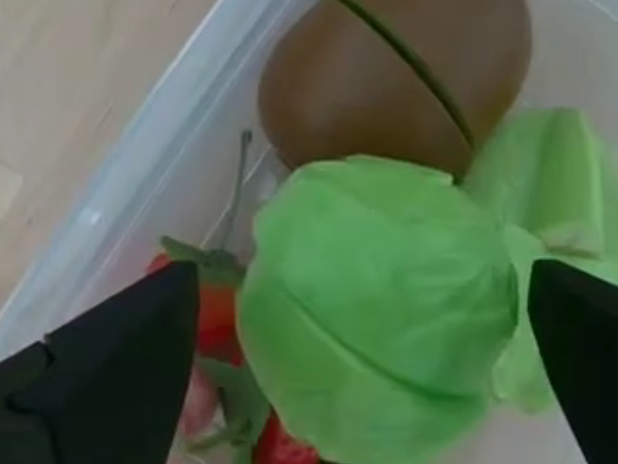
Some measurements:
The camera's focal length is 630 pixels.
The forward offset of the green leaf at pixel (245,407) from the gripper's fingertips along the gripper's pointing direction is 9 mm.
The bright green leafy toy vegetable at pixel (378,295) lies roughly 8 mm from the fingertips.
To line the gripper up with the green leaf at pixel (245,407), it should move 24 mm to the left and 32 mm down.
